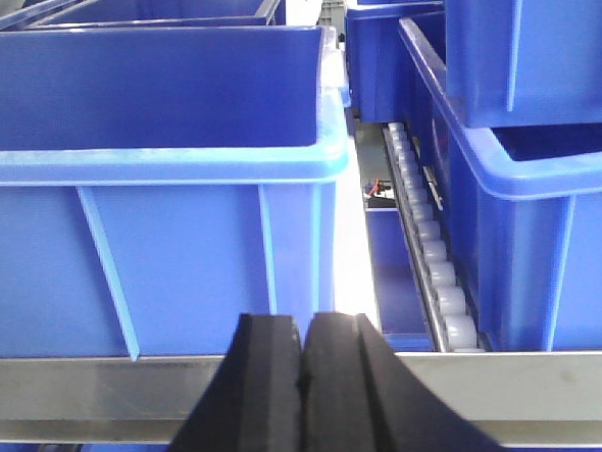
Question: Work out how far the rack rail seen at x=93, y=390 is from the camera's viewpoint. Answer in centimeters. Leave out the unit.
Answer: 38.0

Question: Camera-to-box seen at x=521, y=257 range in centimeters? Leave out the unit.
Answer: 32.1

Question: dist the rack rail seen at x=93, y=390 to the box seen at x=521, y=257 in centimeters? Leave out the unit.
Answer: 31.4

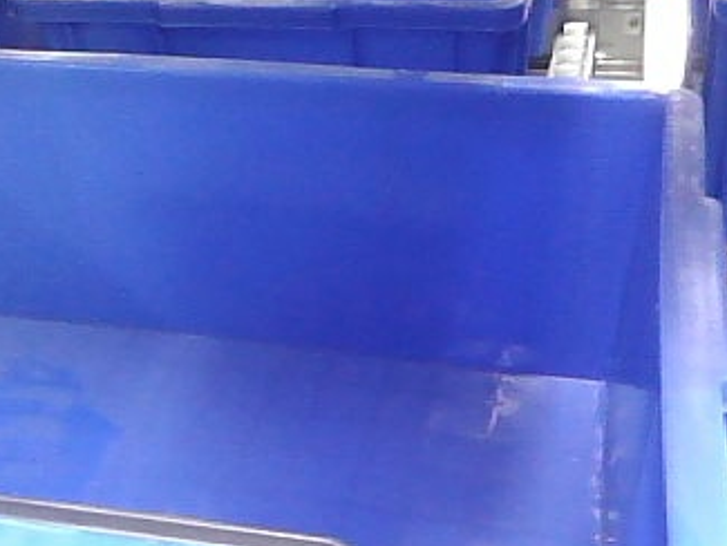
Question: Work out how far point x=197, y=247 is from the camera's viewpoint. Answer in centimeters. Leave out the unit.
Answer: 60.8

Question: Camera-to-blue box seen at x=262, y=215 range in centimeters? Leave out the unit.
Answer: 59.0

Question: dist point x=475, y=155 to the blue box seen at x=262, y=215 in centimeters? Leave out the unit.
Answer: 11.8

